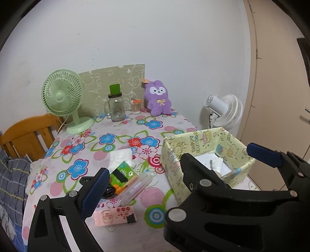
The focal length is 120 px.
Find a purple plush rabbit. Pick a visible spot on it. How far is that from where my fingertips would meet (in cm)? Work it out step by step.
Where the fingertips would meet: at (155, 166), depth ≈ 13.1 cm
Purple plush rabbit: at (158, 98), depth ≈ 61.5 cm
Ahead = object depth − fingertip depth = 61.5 − 13.1 = 48.4 cm
Right of the fingertips ≈ 1.0 cm
Down from the fingertips ≈ -22.9 cm
Total distance = √(ahead² + right² + down²) = √(48.4² + 1.0² + (-22.9)²) = 53.6 cm
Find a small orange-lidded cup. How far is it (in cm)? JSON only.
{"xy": [135, 106], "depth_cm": 64.4}
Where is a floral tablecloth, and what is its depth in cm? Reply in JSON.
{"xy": [116, 139], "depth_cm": 45.1}
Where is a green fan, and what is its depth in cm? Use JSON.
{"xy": [63, 101], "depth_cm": 37.1}
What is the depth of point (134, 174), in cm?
25.8
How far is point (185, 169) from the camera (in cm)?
8.9
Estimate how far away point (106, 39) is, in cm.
45.6
